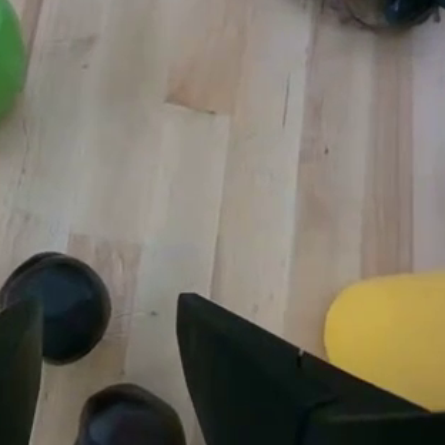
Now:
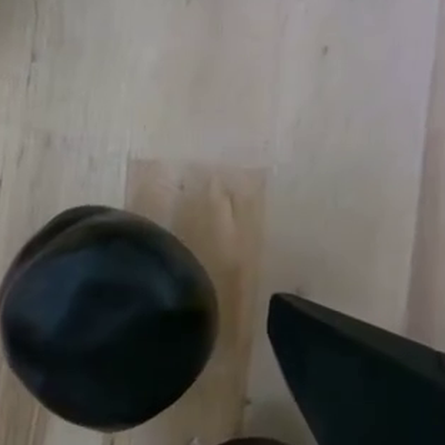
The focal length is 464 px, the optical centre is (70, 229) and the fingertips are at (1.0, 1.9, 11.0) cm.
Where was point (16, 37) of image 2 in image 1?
[14, 159]
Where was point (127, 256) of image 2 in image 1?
[72, 273]
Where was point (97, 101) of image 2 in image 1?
[56, 200]
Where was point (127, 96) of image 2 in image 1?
[72, 199]
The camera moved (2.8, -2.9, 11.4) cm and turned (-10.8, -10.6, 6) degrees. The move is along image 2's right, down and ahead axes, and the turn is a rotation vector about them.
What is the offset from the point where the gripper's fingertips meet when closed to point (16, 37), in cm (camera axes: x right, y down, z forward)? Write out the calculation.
In image 1: (14, 159)
Lens distortion: small
Without the rotation = (14, 159) rotated by (10.8, 10.6, -6) degrees = (88, 69)
Shift in x = 88 - 16 = 72 px
Pixels from centre = 88 - 70 = 18 px
Depth = (focal length × move right - pixels from centre × move ahead) / shift = (464 × 2.8 - 18 × 11.4) / 72 = (1299.2 - 205.2) / 72 = 1094 / 72 = 15.2 cm
Right of the camera = (x - centre x) × depth / focal length = (16 - 70) × 15.2 / 464 = -1.8 cm
Down from the camera = (y - centre y) × depth / focal length = (37 - 229) × 15.2 / 464 = -6.3 cm
From the fingertips = (right, down, depth) - fingertips = (-1.8, -6.3, 15.2) - (1.0, 1.9, 11.0) = (-2.8, -8.2, 4.2) cm
Between the fingers? no
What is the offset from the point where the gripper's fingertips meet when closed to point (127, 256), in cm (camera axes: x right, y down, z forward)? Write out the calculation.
In image 1: (72, 273)
Lens distortion: small
Without the rotation = (72, 273) rotated by (10.8, 10.6, -6) degrees = (159, 180)
Shift in y = 180 - 256 = -76 px
Pixels from centre = 180 - 229 = -49 px
Depth = (focal length × move down - pixels from centre × move ahead) / shift = (464 × (-2.9) - (-49) × 11.4) / (-76) = (-1345.6 - (-558.6)) / (-76) = -787 / (-76) = 10.4 cm
Right of the camera = (x - centre x) × depth / focal length = (127 - 70) × 10.4 / 464 = 1.3 cm
Down from the camera = (y - centre y) × depth / focal length = (256 - 229) × 10.4 / 464 = 0.6 cm
From the fingertips = (right, down, depth) - fingertips = (1.3, 0.6, 10.4) - (1.0, 1.9, 11.0) = (0.3, -1.3, -0.6) cm
Between the fingers? maybe
